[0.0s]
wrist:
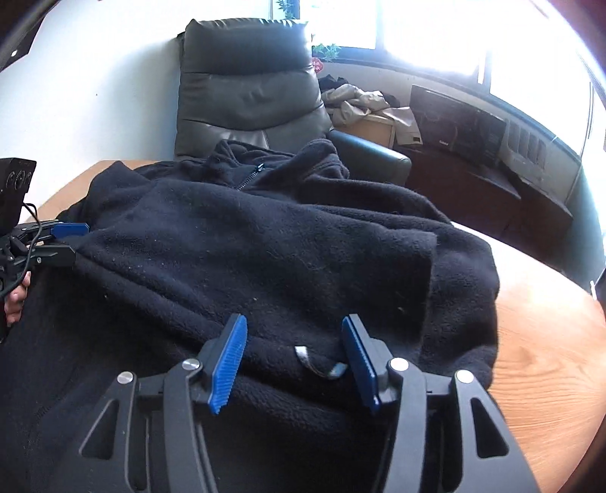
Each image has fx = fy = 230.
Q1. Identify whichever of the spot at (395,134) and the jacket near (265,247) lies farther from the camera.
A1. spot at (395,134)

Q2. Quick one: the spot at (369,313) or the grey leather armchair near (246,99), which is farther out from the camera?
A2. grey leather armchair near (246,99)

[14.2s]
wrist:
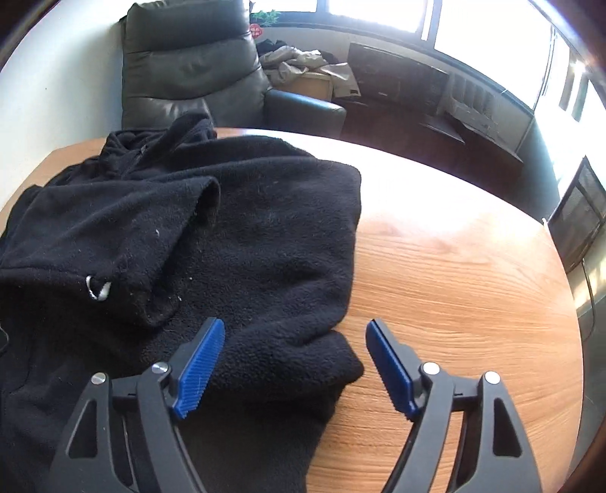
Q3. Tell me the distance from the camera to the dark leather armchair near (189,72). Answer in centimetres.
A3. 56.5

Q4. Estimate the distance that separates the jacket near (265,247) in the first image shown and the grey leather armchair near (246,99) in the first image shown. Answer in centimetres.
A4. 72.5

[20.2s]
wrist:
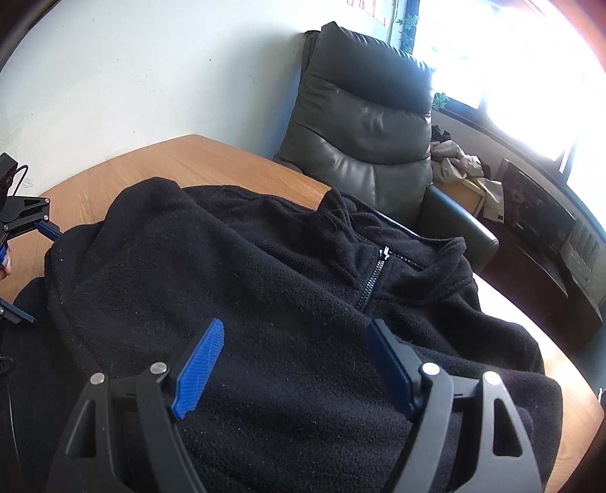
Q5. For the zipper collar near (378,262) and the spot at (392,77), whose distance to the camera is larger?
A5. spot at (392,77)

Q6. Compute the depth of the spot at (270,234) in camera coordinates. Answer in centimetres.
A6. 23.7

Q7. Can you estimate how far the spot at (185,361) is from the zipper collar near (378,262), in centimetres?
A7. 19.4

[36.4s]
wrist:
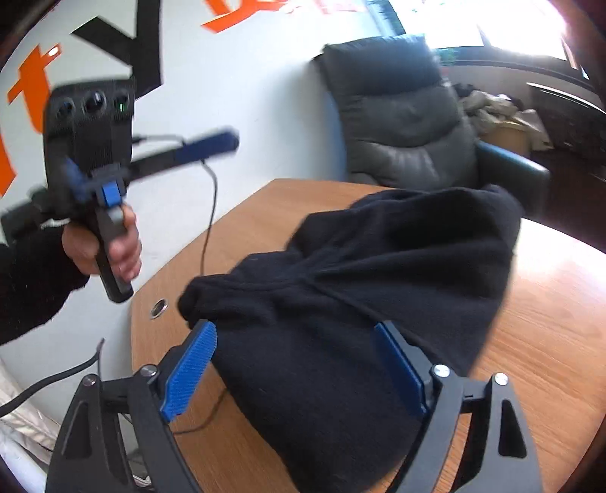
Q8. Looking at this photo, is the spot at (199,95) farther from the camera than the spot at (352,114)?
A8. No.

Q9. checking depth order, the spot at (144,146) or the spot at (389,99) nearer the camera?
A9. spot at (144,146)

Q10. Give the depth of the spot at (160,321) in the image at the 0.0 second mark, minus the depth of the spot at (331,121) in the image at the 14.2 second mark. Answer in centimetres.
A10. -54.8

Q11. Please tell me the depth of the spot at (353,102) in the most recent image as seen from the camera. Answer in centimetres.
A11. 77.5

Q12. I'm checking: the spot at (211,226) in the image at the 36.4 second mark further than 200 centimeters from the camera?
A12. No.

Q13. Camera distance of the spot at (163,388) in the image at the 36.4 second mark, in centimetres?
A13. 6.1

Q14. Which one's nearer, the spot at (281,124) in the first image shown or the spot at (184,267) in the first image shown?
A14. spot at (184,267) in the first image shown

